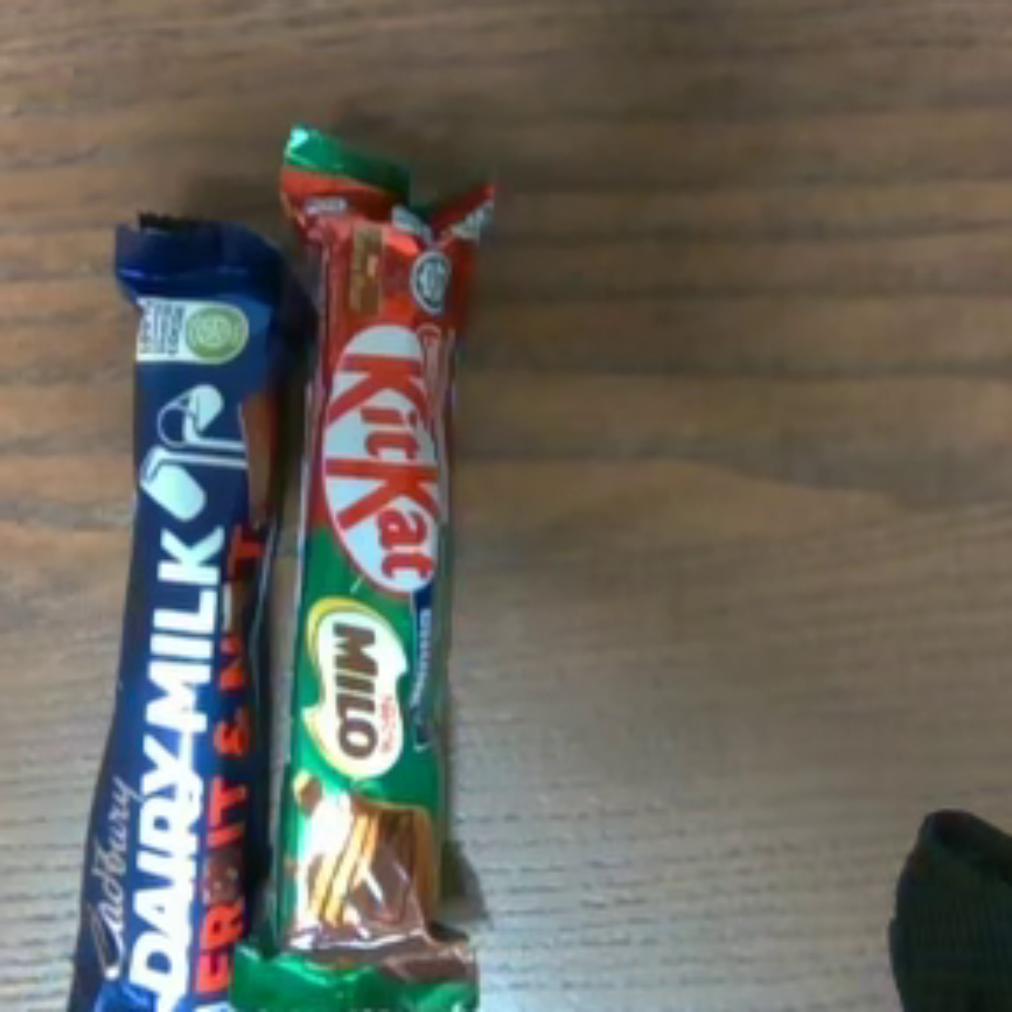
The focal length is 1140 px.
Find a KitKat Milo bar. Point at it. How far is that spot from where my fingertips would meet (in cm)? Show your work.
Where the fingertips would meet: pixel (349, 871), depth ≈ 9.5 cm
KitKat Milo bar: pixel (348, 954), depth ≈ 17.3 cm
Forward = object depth - fingertip depth = 17.3 - 9.5 = 7.8 cm
Right of the fingertips ≈ -0.1 cm
Down from the fingertips ≈ 4.0 cm
Distance = √(forward² + right² + down²) = √(7.8² + (-0.1)² + 4.0²) = 8.8 cm
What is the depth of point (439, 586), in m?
0.179
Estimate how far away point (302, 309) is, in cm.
18.5
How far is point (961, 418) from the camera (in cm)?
19.2
